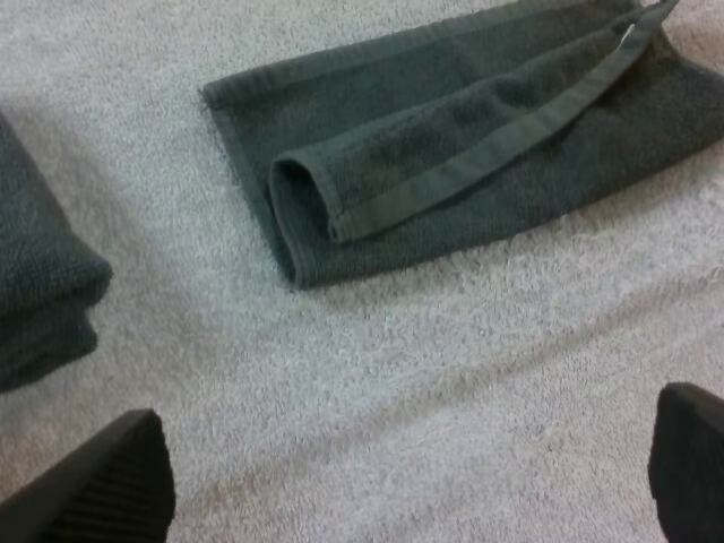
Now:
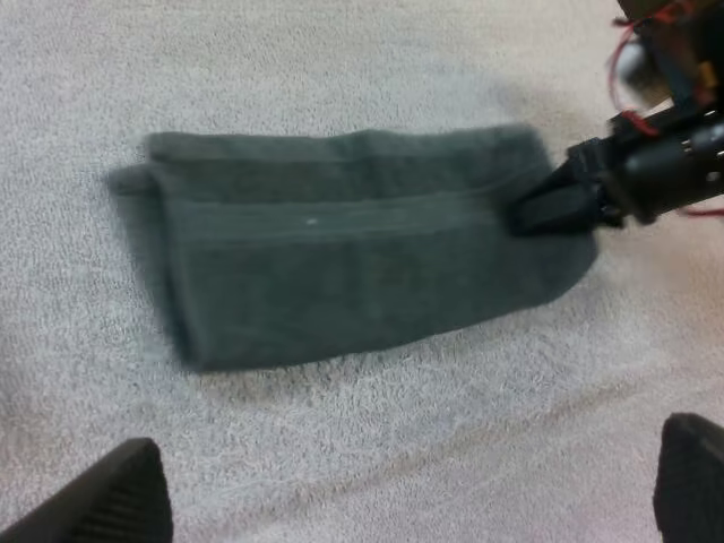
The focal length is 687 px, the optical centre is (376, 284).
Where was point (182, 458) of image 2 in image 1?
[346, 355]
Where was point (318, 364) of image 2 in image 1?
[464, 251]
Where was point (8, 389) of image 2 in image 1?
[180, 310]
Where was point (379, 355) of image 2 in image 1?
[528, 233]
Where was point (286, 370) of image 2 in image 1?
[433, 261]
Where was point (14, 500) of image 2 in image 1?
[202, 407]
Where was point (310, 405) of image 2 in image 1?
[462, 292]
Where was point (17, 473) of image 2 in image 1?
[201, 383]
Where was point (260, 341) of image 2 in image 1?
[402, 234]
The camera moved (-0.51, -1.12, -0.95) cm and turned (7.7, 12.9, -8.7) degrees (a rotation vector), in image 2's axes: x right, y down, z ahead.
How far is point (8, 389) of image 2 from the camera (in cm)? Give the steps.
Same point in image 1: (180, 310)
Lens distortion: small
Corrected for the turn = (180, 310) rotated by (-7.7, -12.9, 8.7) degrees = (-15, 365)
Shift in y = 365 − 389 = -24 px
Pixels from centre = 365 − 284 = 81 px
Depth = (focal length × move down − pixels from centre × move ahead) / shift = (687 × (-1.12) − 81 × (-0.95)) / (-24) = (-769.44 − (-76.95)) / (-24) = -692.49 / (-24) = 28.9 cm
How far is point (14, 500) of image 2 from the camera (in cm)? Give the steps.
Same point in image 1: (202, 407)
Lens distortion: small
Corrected for the turn = (202, 407) rotated by (-7.7, -12.9, 8.7) degrees = (-12, 477)
Shift in x = -12 − 14 = -26 px
Pixels from centre = -12 − 376 = -388 px
Depth = (focal length × move right − pixels from centre × move ahead) / shift = (687 × (-0.51) − (-388) × (-0.95)) / (-26) = (-350.37 − 368.6) / (-26) = -718.97 / (-26) = 27.7 cm
